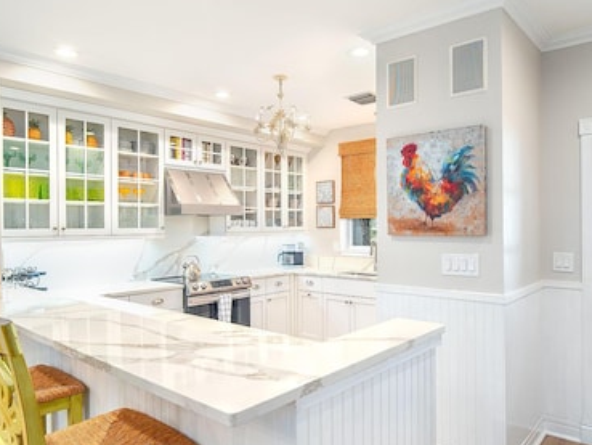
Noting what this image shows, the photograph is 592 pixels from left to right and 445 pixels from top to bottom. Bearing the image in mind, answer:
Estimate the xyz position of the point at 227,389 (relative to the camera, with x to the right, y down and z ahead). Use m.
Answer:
(-0.17, 0.41, 1.15)

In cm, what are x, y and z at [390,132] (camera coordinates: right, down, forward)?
(59, -55, 292)

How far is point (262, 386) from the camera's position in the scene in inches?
46.3

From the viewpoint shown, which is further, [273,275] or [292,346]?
[273,275]

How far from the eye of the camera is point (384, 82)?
2.95 meters

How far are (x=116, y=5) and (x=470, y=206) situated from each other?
7.26 feet

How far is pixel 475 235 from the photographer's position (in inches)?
100

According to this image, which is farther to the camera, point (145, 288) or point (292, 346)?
point (145, 288)

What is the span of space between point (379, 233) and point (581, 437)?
1827 millimetres

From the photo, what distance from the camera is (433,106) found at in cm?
273

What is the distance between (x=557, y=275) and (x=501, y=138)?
3.82ft

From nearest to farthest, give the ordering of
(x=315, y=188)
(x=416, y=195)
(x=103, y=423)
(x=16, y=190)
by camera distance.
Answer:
1. (x=103, y=423)
2. (x=416, y=195)
3. (x=16, y=190)
4. (x=315, y=188)

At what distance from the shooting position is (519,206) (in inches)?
107

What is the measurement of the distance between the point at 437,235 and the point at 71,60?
2809 millimetres

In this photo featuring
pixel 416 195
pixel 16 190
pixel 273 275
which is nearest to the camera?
pixel 416 195

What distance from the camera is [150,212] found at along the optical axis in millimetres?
4442

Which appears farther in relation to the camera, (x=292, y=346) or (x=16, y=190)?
(x=16, y=190)

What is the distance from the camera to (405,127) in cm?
285

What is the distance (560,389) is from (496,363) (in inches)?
35.4

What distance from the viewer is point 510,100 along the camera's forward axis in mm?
2596

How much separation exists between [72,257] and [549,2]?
3.92m

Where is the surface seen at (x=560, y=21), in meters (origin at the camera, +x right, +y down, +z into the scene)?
(1.57, -1.19, 2.78)

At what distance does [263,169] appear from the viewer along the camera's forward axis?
5520 mm
